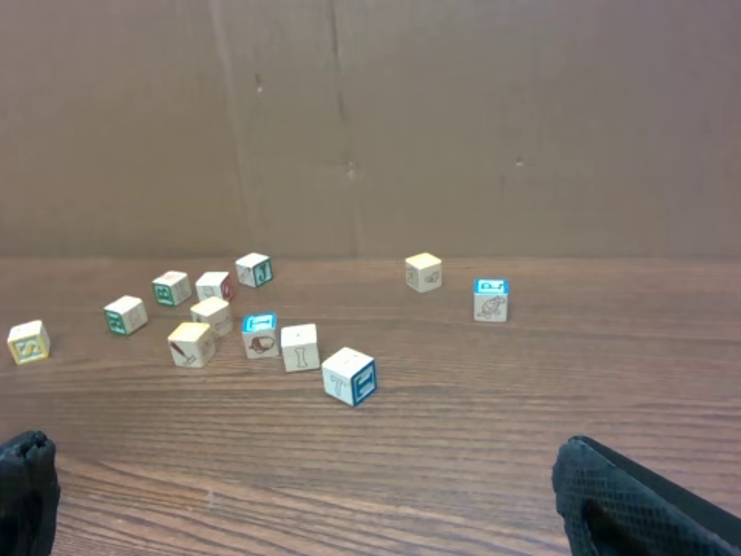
| fingertip-to-white cube at (x=298, y=337) distance | 13.5 inches |
| gripper approach distance the printed cube at (x=349, y=365) | 10.0 inches |
| the printed cube at (x=349, y=365) horizontal side vs hand | Right |
